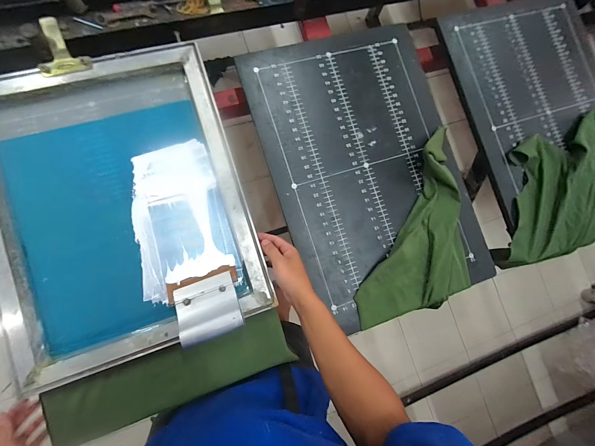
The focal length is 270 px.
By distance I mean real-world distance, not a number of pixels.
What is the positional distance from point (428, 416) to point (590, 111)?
132.6 cm

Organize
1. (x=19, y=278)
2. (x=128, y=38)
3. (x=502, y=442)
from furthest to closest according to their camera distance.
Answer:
(x=502, y=442)
(x=128, y=38)
(x=19, y=278)

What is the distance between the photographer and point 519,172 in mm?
591

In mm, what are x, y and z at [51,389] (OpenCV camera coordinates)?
(-385, 261, 417)

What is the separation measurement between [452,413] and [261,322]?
54.84 inches

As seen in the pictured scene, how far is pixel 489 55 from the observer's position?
60.5cm

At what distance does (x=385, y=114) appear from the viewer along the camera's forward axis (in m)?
0.57

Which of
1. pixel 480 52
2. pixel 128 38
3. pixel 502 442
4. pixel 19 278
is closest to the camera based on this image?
pixel 19 278

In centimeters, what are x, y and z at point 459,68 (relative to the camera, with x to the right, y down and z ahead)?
(36.4, -34.6, 59.8)

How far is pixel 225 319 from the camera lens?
437mm

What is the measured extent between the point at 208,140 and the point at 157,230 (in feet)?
0.62

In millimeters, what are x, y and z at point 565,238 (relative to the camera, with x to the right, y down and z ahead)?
(579, 33, 576)

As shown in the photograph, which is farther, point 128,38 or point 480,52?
point 480,52

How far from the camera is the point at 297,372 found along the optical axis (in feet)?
1.64

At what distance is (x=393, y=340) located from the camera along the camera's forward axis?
4.379 ft

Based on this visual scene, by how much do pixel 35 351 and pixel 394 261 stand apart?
624mm

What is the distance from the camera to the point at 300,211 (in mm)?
523

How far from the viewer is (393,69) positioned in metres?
0.57

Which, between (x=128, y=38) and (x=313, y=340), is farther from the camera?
(x=128, y=38)

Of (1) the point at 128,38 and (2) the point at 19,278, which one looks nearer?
(2) the point at 19,278

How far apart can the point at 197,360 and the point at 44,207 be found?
372 mm

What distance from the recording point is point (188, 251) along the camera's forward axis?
0.49 metres

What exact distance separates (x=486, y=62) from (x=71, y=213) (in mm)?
907
